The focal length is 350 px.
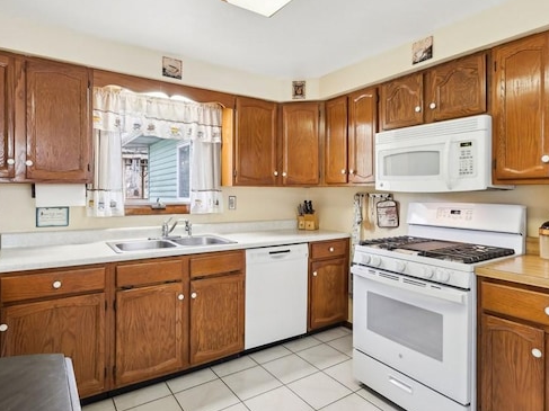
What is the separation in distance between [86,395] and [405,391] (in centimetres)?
189

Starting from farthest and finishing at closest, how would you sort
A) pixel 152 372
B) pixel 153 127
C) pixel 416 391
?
pixel 153 127, pixel 152 372, pixel 416 391

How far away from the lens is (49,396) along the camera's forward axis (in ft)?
3.31

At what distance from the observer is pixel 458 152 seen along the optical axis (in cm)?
214

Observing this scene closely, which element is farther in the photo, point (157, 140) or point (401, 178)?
point (157, 140)

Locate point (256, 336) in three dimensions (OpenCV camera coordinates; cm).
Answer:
(-14, 103, 280)

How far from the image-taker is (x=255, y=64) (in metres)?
2.88

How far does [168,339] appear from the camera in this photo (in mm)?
2387

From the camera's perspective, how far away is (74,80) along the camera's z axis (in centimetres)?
235

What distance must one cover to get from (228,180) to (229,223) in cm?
43

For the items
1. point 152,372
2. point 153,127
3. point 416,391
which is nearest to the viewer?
point 416,391

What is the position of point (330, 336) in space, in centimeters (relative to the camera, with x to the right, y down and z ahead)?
(51, 118, 317)

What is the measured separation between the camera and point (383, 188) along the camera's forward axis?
260 centimetres

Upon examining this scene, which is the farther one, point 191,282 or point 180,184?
point 180,184

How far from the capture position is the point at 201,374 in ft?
8.29

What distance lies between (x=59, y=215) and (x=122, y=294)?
840mm

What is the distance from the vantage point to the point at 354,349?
2.40m

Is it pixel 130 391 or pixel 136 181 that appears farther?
pixel 136 181

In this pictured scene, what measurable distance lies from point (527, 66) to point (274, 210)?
7.79 feet

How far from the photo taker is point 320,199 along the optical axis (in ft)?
12.3

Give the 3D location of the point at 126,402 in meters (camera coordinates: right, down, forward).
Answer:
(-0.91, 1.21, 2.20)

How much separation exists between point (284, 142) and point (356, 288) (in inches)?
60.5

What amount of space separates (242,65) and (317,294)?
2083 millimetres
